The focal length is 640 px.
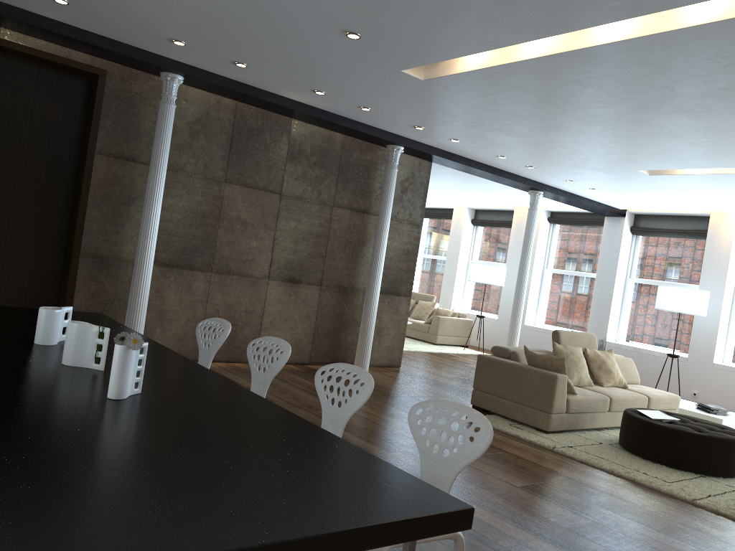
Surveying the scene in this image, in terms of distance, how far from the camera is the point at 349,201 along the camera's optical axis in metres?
8.05

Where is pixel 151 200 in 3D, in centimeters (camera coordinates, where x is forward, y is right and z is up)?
(623, -212, 73)

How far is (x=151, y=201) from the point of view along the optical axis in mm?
6229

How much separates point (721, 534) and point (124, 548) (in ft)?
13.2

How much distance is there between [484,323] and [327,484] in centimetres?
1210

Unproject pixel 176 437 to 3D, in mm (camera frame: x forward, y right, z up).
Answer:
(1857, -558, -472)

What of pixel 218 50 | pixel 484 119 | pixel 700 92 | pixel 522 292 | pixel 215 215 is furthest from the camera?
pixel 522 292

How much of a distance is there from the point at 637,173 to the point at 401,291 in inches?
133

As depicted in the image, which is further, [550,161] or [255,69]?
[550,161]

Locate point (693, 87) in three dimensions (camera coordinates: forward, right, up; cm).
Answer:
(471, 241, 139)

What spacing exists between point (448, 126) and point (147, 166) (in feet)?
10.6

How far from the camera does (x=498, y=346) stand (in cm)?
680

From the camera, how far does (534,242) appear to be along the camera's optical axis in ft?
41.7

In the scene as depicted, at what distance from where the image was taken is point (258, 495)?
1.51 meters

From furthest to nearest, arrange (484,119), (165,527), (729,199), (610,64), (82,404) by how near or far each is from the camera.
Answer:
(729,199) > (484,119) > (610,64) > (82,404) > (165,527)

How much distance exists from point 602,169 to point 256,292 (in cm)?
459

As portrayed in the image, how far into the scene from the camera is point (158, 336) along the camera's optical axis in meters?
6.72

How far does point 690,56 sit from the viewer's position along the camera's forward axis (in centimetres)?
416

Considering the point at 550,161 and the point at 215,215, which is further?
the point at 550,161

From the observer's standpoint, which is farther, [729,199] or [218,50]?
[729,199]

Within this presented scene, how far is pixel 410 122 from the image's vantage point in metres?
7.14

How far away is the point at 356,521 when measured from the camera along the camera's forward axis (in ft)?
4.73

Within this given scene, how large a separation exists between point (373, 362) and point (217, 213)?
118 inches
